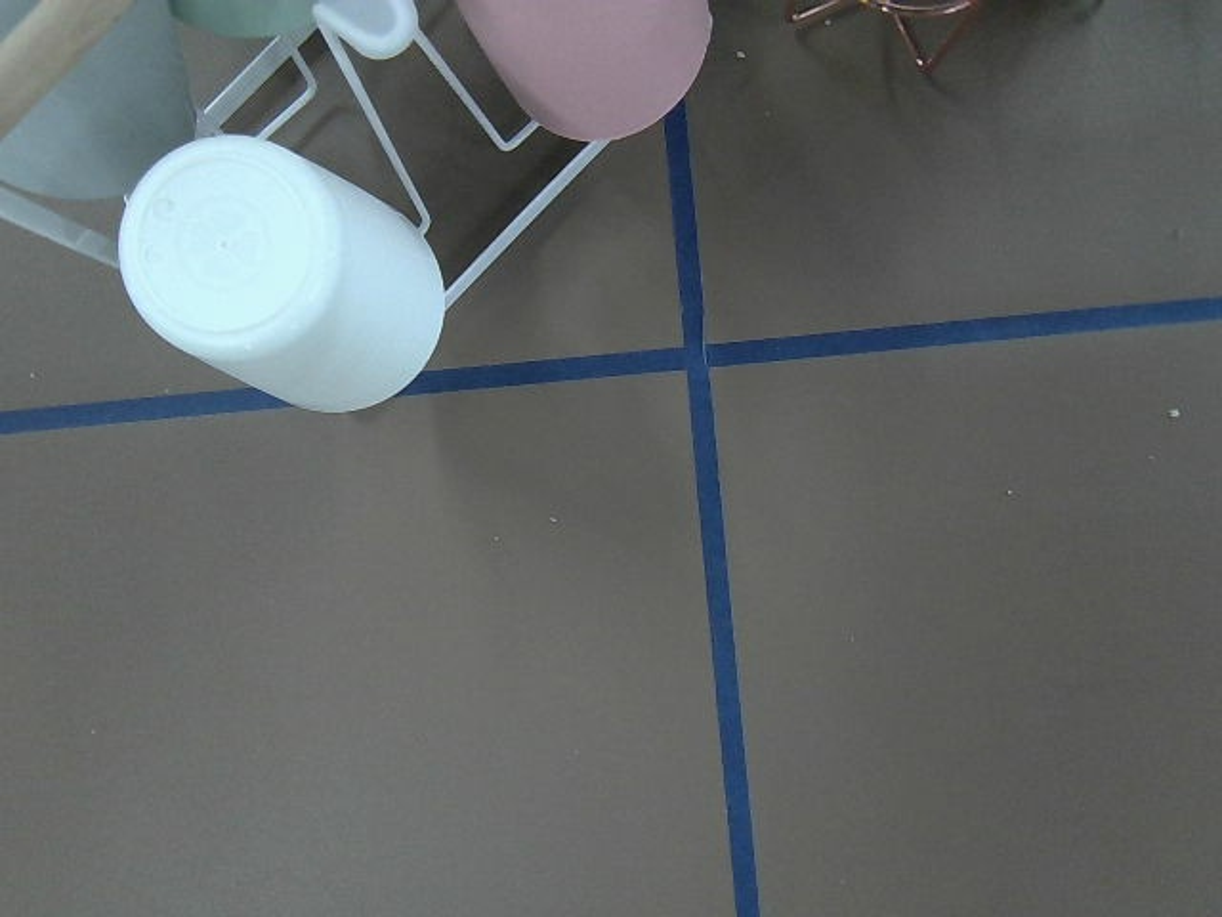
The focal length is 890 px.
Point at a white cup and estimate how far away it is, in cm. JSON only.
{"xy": [264, 266], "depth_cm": 22.4}
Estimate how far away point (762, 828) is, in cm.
37.3
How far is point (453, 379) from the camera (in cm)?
37.9
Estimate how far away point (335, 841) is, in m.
0.379
